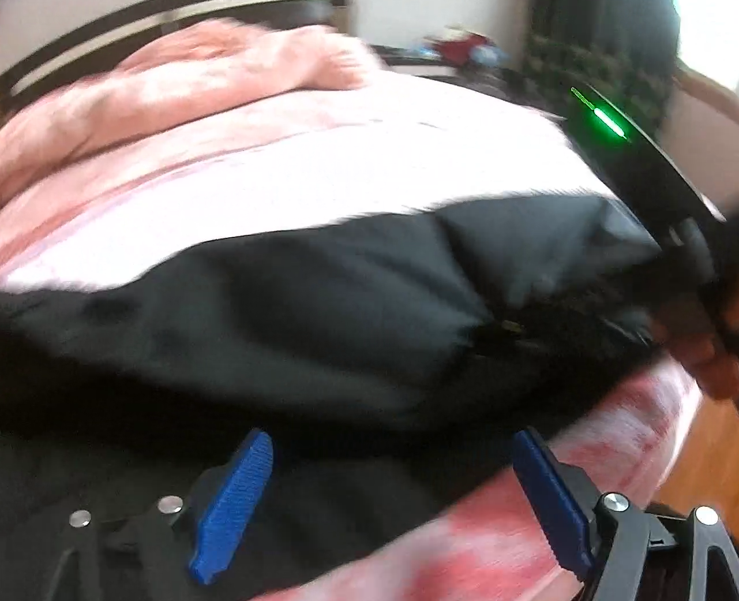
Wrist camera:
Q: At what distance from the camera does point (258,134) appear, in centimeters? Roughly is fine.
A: 63 centimeters
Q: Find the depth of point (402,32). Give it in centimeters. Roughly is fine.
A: 185 centimeters
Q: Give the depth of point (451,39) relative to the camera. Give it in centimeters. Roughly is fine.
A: 183 centimeters
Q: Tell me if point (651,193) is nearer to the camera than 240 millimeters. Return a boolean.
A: true
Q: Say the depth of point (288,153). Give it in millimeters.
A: 529 millimeters
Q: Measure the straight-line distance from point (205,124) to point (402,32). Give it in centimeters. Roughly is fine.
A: 184 centimeters
